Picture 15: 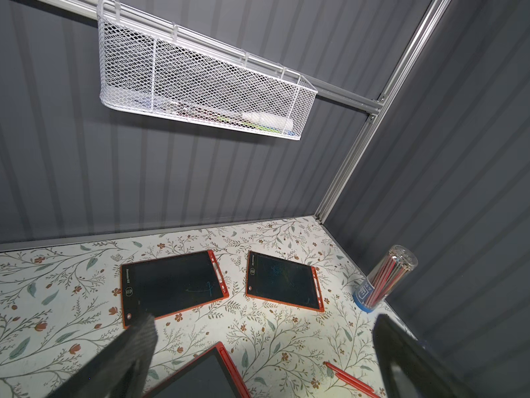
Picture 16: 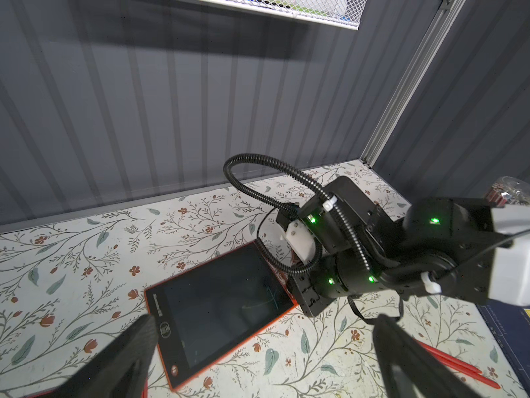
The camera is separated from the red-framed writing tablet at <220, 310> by 0.36 m.
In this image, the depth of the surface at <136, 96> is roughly 0.38 m.
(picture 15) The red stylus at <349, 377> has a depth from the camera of 0.50 m.
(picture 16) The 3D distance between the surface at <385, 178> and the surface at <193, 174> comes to 0.65 m.
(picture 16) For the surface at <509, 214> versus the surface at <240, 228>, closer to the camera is the surface at <509, 214>.
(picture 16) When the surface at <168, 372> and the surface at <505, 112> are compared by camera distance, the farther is the surface at <505, 112>.
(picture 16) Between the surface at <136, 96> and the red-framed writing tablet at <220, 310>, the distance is 0.37 m.
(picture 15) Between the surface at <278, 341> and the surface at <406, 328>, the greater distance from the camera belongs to the surface at <406, 328>.
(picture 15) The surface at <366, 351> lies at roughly 0.56 m from the camera.
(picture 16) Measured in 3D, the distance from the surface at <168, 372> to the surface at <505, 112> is 0.80 m.
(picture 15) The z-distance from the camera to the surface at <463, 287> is 0.60 m.
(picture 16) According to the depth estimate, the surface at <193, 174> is 0.54 m from the camera.
